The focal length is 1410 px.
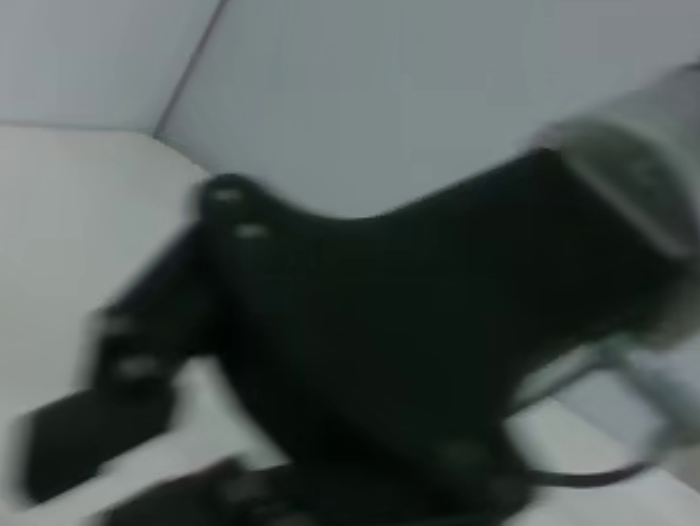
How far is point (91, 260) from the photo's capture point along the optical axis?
25.20 inches

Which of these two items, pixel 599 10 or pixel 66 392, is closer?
pixel 66 392

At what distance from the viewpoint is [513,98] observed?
2.777 ft

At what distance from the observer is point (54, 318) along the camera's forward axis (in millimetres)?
554

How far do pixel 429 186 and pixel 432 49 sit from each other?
0.266 ft

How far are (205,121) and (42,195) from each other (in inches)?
9.45

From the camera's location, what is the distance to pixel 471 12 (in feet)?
2.788

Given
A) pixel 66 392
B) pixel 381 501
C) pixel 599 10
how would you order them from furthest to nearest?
pixel 599 10, pixel 66 392, pixel 381 501

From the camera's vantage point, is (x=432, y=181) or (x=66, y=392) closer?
(x=66, y=392)

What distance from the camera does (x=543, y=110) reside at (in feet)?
2.765

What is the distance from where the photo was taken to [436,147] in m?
0.864

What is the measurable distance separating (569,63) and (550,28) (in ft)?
0.075

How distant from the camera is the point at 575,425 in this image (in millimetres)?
839

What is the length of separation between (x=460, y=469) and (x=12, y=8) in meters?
0.494

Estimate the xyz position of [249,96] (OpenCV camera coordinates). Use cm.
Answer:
(-6.4, -10.6, 90.0)

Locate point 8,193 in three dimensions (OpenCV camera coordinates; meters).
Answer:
(-0.161, -0.033, 0.659)

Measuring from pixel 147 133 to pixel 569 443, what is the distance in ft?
1.100

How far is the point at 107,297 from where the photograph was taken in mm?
608

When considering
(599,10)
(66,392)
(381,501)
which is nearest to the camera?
(381,501)

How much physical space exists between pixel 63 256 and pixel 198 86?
1.008 feet

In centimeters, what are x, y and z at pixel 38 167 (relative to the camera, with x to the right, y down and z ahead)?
(-15.9, -4.9, 71.7)

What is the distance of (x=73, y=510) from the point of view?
425 mm

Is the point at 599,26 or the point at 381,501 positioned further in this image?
the point at 599,26
